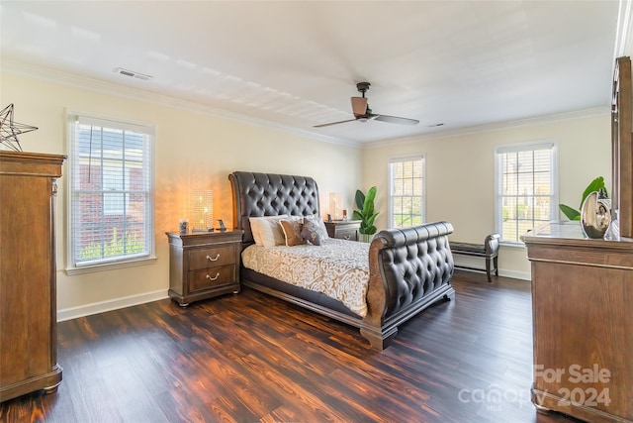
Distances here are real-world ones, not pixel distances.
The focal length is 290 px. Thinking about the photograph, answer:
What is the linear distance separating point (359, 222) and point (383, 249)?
3.07m

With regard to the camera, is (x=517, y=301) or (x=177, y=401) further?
(x=517, y=301)

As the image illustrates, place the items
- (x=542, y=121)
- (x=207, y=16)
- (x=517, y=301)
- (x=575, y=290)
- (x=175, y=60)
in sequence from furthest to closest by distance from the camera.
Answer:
(x=542, y=121) > (x=517, y=301) > (x=175, y=60) > (x=207, y=16) > (x=575, y=290)

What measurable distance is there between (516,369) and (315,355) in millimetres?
1571

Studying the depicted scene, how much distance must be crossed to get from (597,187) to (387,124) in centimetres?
296

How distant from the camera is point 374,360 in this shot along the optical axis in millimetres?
2369

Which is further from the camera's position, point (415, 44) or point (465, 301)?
point (465, 301)

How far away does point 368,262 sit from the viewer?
2.80 metres

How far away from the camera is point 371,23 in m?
2.17

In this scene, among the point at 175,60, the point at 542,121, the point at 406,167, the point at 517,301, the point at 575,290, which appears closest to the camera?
the point at 575,290

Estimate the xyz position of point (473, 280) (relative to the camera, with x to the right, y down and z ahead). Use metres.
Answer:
(2.53, 1.12, 4.68)

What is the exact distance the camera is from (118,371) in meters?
2.20

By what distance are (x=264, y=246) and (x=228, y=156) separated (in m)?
1.53

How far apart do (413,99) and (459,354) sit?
302 cm

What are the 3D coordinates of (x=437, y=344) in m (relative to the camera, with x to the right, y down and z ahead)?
(1.10, 1.20, 2.62)

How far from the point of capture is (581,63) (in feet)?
9.29

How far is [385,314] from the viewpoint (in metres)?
2.62

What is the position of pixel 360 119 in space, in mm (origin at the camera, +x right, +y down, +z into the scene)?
(508, -1061, 3342)

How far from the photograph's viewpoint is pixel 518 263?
4832 millimetres

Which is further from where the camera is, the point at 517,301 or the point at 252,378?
the point at 517,301

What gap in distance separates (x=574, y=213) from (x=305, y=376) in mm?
4352

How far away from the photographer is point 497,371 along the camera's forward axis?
2197 mm

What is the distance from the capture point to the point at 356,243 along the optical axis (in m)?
4.29
